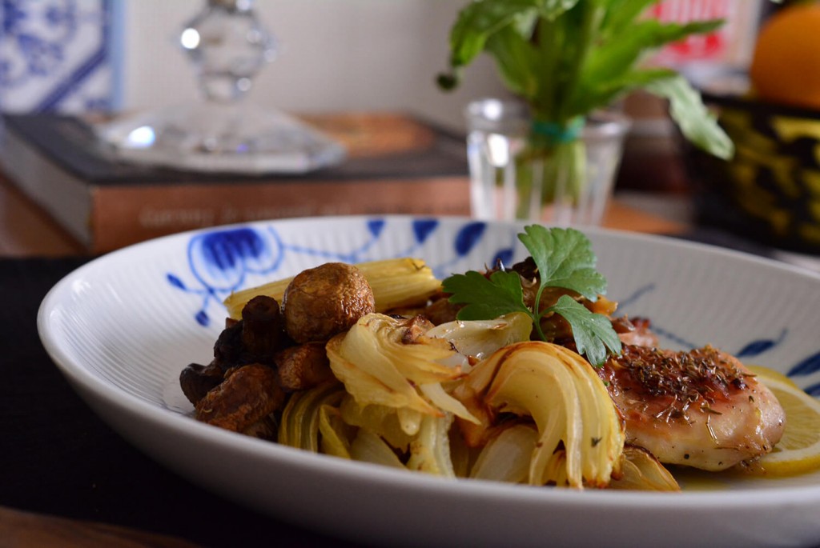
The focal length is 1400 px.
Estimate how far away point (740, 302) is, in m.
0.56
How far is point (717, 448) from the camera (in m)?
0.43
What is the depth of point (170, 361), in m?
0.47
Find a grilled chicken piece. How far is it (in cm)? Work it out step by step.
Position in the image: (693, 406)
Opposite edges: (599, 374), (781, 436)
Apparent span = sqrt((781 - 599)^2 + (436 - 374)^2) = 192 px
Actual span: about 6.0 cm
Distance = focal length * actual span / apparent span = 1400 * 6.0 / 192 = 43.8 cm
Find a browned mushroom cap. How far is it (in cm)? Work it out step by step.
Position in the image: (326, 302)
Opposite edges: (284, 322), (367, 280)
Apparent span = sqrt((367 - 284)^2 + (322 - 280)^2) = 93 px
Actual span: about 2.8 cm
Distance = focal length * actual span / apparent span = 1400 * 2.8 / 93 = 42.2 cm
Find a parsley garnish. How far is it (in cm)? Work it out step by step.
Position in the image: (552, 272)
Opposite edges: (446, 278), (608, 319)
Apparent span = sqrt((608 - 446)^2 + (319 - 278)^2) = 167 px
Actual span: about 5.4 cm
Distance = focal length * actual span / apparent span = 1400 * 5.4 / 167 = 45.3 cm
